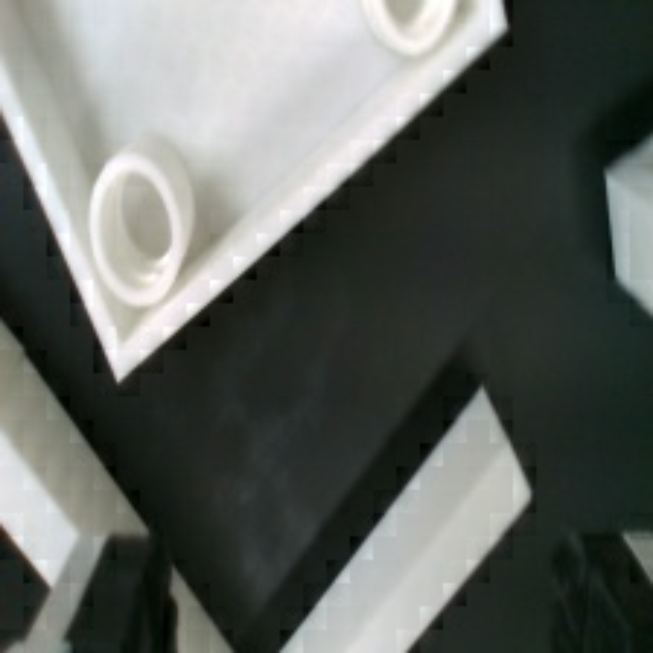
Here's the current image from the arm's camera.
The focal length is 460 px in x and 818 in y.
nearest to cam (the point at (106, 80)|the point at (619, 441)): the point at (106, 80)
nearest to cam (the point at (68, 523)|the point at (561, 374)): the point at (68, 523)
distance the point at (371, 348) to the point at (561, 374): 10 cm
